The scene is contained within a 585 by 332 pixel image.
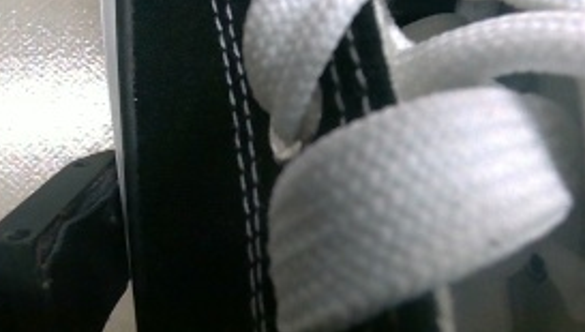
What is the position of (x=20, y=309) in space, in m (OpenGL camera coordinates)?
(-0.043, -0.023, -0.072)

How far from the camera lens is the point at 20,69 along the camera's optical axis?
0.28 m

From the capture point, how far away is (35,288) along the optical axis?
0.234 ft

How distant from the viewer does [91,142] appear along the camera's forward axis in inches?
11.23

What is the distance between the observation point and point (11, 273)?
7.1cm

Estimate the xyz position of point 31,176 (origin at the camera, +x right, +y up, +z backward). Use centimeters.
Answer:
(-15.6, -0.7, -27.4)

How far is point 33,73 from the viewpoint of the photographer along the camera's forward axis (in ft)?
0.93

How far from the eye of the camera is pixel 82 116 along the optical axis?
0.29m

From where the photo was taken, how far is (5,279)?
7.1 cm

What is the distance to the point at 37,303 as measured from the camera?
7.2cm

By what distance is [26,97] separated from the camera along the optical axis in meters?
0.28
